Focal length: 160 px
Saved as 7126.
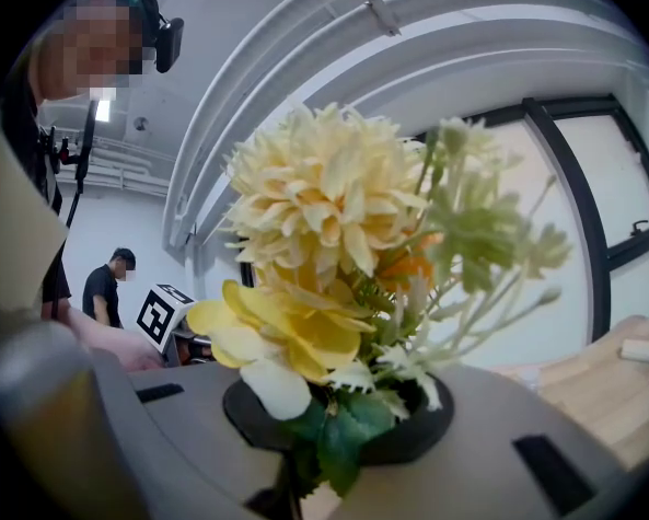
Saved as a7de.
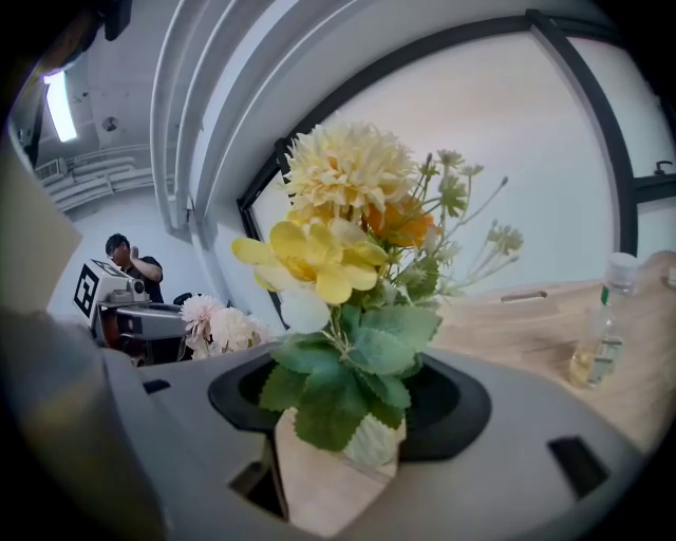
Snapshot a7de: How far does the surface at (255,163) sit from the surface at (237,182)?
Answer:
Around 30 centimetres
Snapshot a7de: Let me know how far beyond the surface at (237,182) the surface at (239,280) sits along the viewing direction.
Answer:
Around 29 centimetres
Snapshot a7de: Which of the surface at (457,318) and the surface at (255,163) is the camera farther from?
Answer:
The surface at (255,163)
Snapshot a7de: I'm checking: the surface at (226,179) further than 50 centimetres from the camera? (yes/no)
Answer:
Yes
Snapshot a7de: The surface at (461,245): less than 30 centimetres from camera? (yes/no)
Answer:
No
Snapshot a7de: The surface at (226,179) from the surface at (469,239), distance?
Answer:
Around 174 centimetres
